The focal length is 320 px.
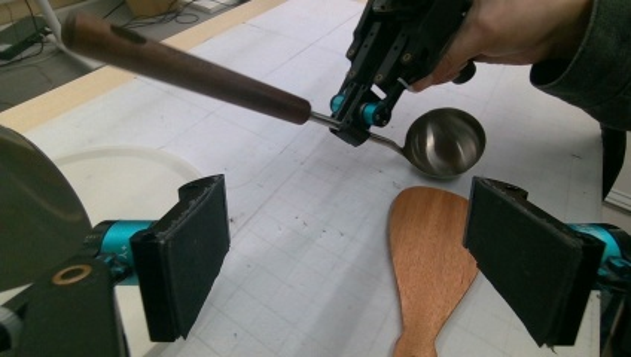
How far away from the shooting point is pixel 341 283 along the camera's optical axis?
9.01 inches

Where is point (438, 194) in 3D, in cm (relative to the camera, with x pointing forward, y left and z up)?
(27.7, -10.5, -1.4)

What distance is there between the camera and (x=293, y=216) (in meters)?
0.266

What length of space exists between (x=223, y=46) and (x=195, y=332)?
385 mm

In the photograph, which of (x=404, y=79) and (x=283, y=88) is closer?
(x=404, y=79)

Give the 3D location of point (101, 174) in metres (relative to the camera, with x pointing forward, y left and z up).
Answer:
(0.274, 0.183, 0.002)

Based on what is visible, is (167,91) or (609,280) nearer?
(609,280)

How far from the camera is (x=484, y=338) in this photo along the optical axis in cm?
20.7

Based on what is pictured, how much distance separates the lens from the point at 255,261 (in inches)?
9.38

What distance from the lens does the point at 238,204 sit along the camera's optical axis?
27.3cm

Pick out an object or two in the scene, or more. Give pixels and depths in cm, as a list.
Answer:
- wooden spatula [430, 261]: 23.5 cm

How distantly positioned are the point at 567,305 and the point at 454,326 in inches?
6.66

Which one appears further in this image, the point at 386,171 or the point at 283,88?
the point at 283,88

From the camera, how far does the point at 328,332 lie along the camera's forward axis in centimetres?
20.6

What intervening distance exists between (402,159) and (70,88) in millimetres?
417

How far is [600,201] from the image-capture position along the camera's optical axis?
11.42 inches

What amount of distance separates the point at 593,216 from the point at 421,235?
161mm

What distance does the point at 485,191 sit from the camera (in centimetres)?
9.2
